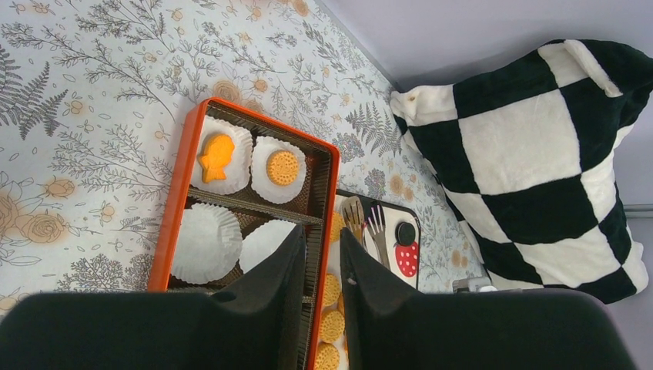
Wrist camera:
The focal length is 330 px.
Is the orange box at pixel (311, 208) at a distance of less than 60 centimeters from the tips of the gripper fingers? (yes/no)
yes

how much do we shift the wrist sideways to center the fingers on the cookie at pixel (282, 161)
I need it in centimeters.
Should be 6.2 centimeters to the left.

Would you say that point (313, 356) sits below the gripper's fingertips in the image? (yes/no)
Yes.

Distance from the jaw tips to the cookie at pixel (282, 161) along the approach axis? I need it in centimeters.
That'd be 24.2 centimeters.

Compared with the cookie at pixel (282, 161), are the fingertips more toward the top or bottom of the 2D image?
The fingertips are nearer the bottom of the 2D image than the cookie at pixel (282, 161).

